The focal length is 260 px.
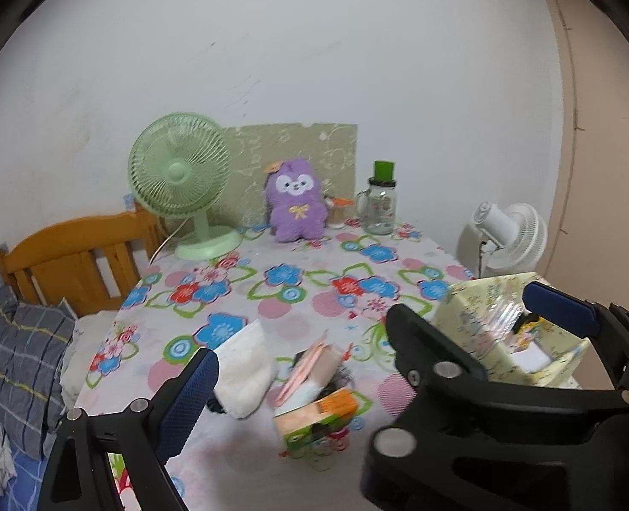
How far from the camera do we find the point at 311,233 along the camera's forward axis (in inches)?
24.60

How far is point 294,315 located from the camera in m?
0.383

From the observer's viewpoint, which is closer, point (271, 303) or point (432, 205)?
point (271, 303)

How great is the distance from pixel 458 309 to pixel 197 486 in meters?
0.324

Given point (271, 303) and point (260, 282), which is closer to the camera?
point (271, 303)

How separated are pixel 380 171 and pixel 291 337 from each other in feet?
1.488

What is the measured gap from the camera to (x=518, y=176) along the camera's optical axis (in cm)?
81.4

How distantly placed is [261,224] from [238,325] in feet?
1.397

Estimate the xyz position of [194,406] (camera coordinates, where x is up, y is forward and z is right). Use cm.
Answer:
(-5.6, 8.0, -4.6)

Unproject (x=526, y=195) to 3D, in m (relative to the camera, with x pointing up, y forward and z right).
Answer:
(0.294, 0.860, 0.937)

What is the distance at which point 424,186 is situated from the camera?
2.556ft

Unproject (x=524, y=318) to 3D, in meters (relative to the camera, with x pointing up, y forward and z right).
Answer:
(-0.074, 0.251, 0.271)

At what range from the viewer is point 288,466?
0.182m

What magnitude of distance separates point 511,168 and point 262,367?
111.5 cm

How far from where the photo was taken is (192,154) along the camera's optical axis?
42.1 cm

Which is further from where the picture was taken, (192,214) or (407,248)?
(407,248)

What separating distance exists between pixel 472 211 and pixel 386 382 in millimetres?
839

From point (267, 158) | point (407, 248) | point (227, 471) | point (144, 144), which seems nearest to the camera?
point (227, 471)

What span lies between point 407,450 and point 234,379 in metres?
0.216

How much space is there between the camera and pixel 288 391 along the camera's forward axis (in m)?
0.223

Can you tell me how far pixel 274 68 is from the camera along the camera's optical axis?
555mm

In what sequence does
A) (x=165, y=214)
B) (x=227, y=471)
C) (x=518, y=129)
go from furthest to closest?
(x=518, y=129) → (x=165, y=214) → (x=227, y=471)

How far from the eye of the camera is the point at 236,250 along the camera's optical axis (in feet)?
1.943
